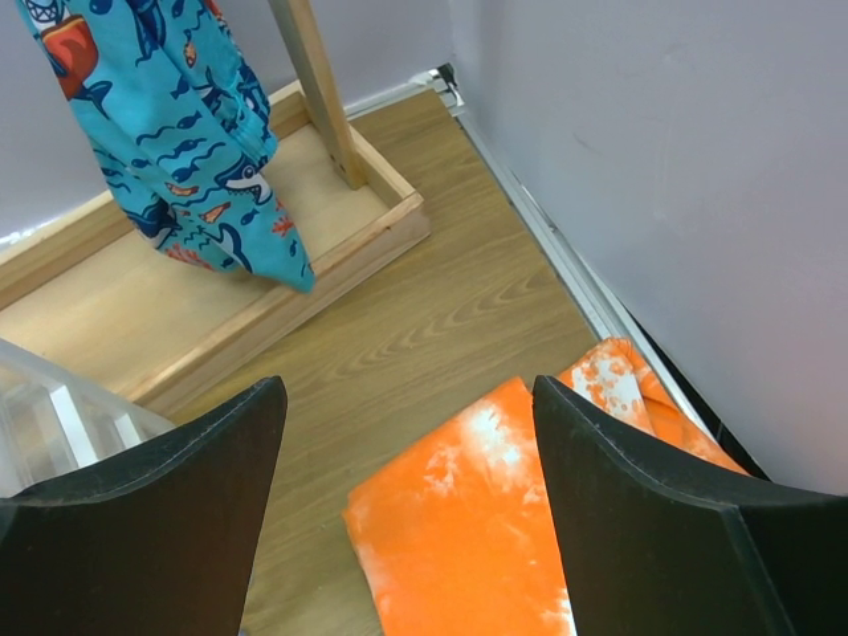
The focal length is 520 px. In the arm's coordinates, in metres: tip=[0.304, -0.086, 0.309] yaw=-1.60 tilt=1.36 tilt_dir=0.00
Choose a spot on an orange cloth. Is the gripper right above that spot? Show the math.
Orange cloth: pixel (452, 526)
Where the gripper would land: (460, 515)
Gap right in the picture ≈ -0.007 m
Gap up in the picture ≈ -0.007 m
Picture right, in the arm's axes = (cos(yaw), sin(yaw)) = (cos(-1.60), sin(-1.60)) = (-0.029, -1.000)
Picture up, in the arm's axes = (-sin(yaw), cos(yaw)) = (1.000, -0.029)
Move = gap right * picture right + gap up * picture up = -0.007 * (-0.029, -1.000) + (-0.007) * (1.000, -0.029) = (-0.007, 0.007) m
Goal = tip + move = (0.304, -0.086) + (-0.007, 0.007) = (0.297, -0.079) m
Length of the move = sqrt((-0.007)^2 + 0.007^2) = 0.010 m
Lined up (within 0.02 m)? 0.010 < 0.02, so yes
